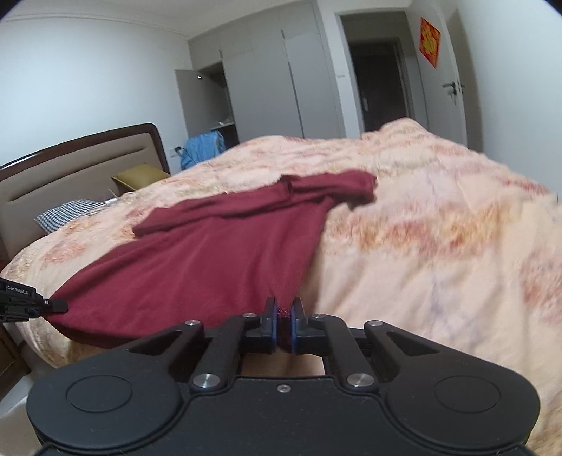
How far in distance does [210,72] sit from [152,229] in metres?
3.361

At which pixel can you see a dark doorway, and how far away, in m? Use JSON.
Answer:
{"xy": [376, 87], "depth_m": 3.539}

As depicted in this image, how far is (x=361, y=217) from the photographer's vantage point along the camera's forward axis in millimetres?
368

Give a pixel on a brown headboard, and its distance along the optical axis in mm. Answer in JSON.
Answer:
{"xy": [70, 164], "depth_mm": 1310}

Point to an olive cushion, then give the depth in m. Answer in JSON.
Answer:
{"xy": [140, 175], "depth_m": 1.730}

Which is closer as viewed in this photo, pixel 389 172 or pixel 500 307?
pixel 500 307

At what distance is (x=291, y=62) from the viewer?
2.455 meters

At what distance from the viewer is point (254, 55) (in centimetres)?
251.0

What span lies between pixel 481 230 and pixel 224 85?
3991mm

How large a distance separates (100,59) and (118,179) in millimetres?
1336

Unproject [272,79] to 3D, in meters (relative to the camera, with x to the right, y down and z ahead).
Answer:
(-0.141, -1.862, 2.593)

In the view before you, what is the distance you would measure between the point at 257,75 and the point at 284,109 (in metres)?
0.542

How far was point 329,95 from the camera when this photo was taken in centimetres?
253.2

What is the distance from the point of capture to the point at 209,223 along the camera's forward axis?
1.504 feet

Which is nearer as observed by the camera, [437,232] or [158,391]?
[158,391]

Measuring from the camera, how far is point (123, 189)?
67.70 inches

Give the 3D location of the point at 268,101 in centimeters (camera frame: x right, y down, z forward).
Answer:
(-17.8, -161.7, 272.3)

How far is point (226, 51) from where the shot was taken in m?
2.552

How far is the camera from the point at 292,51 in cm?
238.4

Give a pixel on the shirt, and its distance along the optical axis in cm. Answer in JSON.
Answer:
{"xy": [210, 259], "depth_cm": 32.5}

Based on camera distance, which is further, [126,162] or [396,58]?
[396,58]
